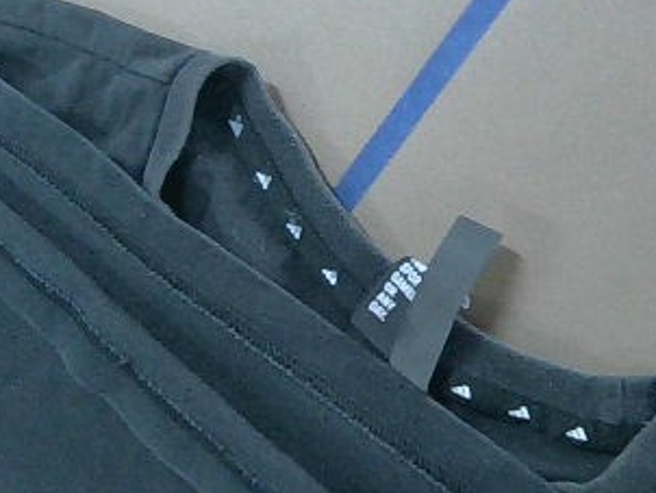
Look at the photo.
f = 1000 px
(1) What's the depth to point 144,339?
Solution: The z-distance from the camera to point 144,339 is 13.9 inches.
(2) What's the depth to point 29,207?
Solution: The z-distance from the camera to point 29,207 is 14.7 inches.
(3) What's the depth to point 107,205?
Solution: The z-distance from the camera to point 107,205 is 14.3 inches.
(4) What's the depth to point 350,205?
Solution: The z-distance from the camera to point 350,205 is 13.3 inches.
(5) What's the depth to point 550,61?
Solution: The z-distance from the camera to point 550,61 is 12.3 inches.
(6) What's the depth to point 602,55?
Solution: The z-distance from the camera to point 602,55 is 12.0 inches.
